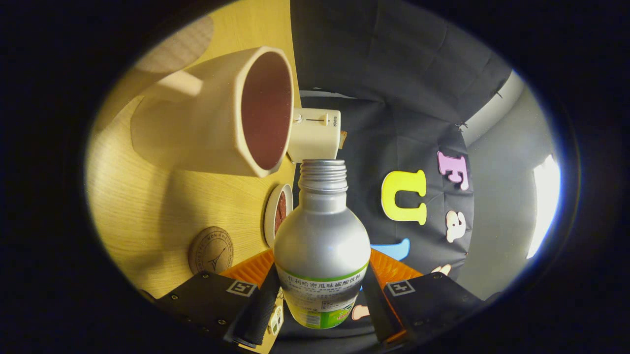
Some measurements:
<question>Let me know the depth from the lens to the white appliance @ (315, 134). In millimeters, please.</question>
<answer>389 mm</answer>
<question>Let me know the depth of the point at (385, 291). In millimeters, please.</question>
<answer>64 mm</answer>
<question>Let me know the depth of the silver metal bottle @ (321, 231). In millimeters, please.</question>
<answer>85 mm</answer>
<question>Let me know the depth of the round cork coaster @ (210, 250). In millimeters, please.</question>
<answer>112 mm</answer>
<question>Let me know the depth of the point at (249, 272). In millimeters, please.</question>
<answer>85 mm</answer>
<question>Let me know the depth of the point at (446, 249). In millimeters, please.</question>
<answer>665 mm</answer>
